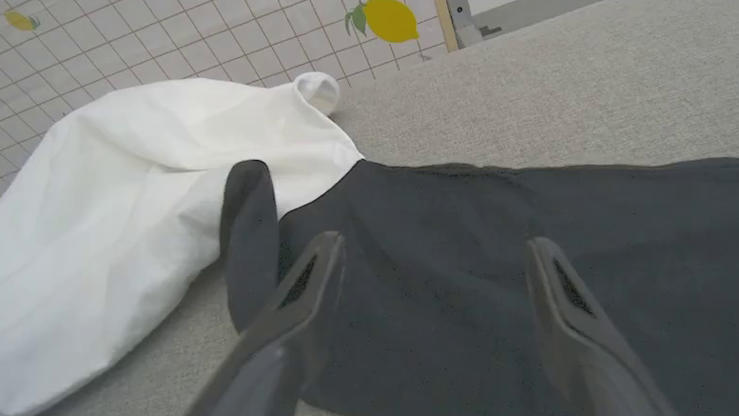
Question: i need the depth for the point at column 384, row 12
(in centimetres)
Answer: About 79.1 cm.

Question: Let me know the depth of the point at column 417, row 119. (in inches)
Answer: Maybe 11.7 in.

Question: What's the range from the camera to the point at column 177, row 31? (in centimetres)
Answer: Looks like 81.0 cm.

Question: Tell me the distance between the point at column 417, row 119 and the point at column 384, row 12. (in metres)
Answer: They're about 0.564 m apart.

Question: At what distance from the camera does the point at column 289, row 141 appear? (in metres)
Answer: The point at column 289, row 141 sits about 0.296 m away.

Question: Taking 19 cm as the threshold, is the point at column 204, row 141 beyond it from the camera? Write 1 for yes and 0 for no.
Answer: 1

